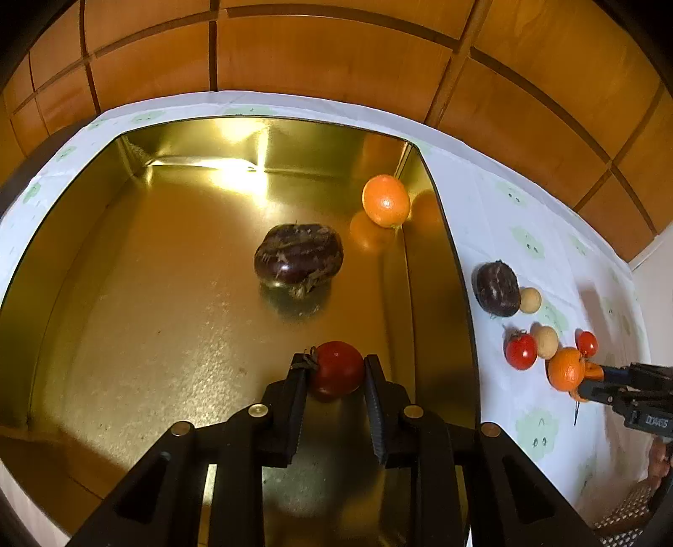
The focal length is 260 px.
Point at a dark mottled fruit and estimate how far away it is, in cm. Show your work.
Position in the image: (298, 257)
Edges: (254, 261), (342, 261)
Apparent size = 342 - 254 = 88 px
Physical size ~ 4.4 cm
Distance = focal length * physical size / apparent size = 260 * 4.4 / 88 = 13.0 cm
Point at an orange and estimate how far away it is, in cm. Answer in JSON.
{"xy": [386, 204], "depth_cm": 16.8}
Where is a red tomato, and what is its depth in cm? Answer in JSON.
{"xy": [522, 346], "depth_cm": 14.6}
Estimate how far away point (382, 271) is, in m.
0.17
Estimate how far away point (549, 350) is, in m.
0.15
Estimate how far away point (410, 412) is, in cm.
7.5
